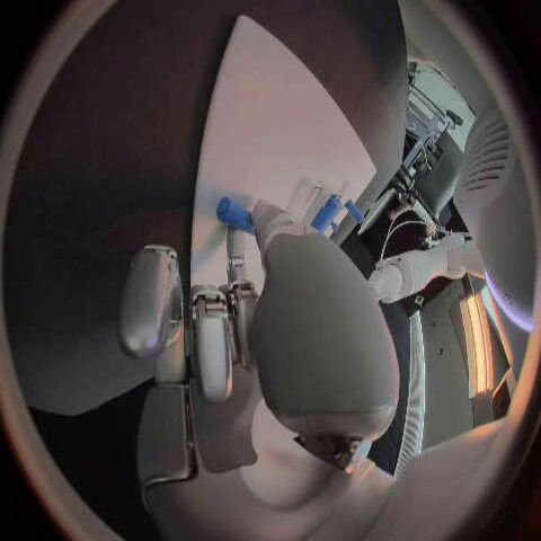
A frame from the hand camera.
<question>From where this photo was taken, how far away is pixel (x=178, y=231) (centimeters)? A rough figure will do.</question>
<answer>Roughly 10 centimeters.</answer>
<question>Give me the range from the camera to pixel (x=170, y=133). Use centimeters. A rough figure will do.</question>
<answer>Looks like 5 centimeters.</answer>
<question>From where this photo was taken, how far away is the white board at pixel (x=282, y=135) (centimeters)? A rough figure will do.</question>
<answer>Roughly 9 centimeters.</answer>
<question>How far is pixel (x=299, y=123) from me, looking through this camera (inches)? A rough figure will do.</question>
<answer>I'd estimate 4 inches.</answer>
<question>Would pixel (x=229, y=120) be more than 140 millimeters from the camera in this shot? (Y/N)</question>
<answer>N</answer>
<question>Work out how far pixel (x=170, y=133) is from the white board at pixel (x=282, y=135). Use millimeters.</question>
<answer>Somewhere around 73 millimeters.</answer>
